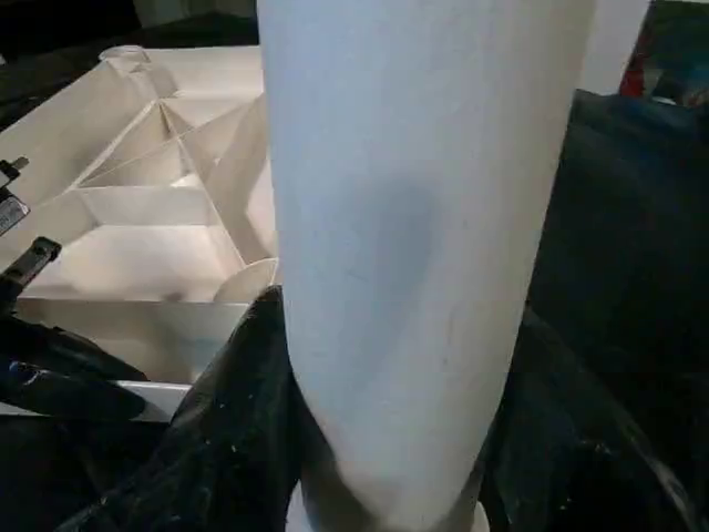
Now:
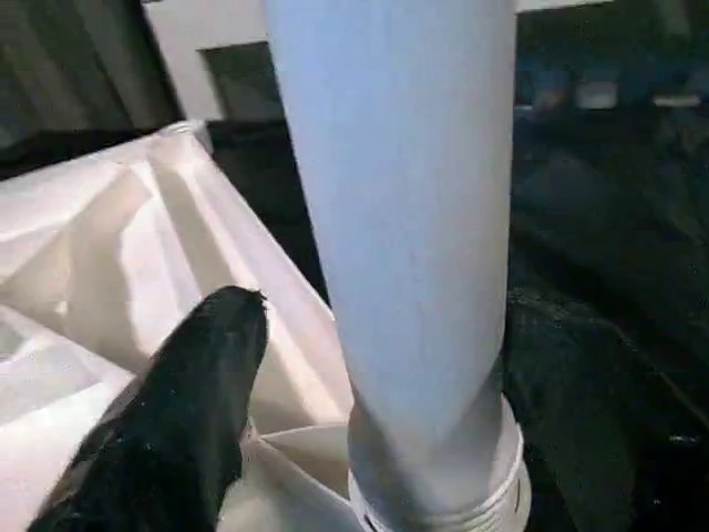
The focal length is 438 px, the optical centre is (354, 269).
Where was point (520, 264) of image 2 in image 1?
[572, 226]
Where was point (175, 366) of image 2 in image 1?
on the gripper
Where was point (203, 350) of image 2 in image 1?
on the gripper
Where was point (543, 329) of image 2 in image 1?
on the gripper
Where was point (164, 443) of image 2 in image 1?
on the gripper
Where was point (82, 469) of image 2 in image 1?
on the gripper
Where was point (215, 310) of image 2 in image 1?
on the gripper
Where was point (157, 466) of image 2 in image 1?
on the gripper
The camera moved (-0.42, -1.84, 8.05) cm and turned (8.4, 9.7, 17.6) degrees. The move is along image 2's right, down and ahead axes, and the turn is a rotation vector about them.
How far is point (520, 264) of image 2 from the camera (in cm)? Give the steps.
Same point in image 1: (572, 226)
Lens distortion: small
Without the rotation = (572, 226) rotated by (-8.4, -9.7, -17.6) degrees = (473, 242)
Shift in x = 473 - 520 = -47 px
Pixels from centre = 473 - 354 = 119 px
Depth = (focal length × move right - pixels from centre × move ahead) / shift = (438 × (-0.42) - 119 × 8.05) / (-47) = (-183.96 - 957.95) / (-47) = -1141.91 / (-47) = 24.3 cm
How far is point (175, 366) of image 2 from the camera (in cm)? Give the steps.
Same point in image 1: it moves with the camera, so can't triangulate
Depth ≈ 7.0 cm
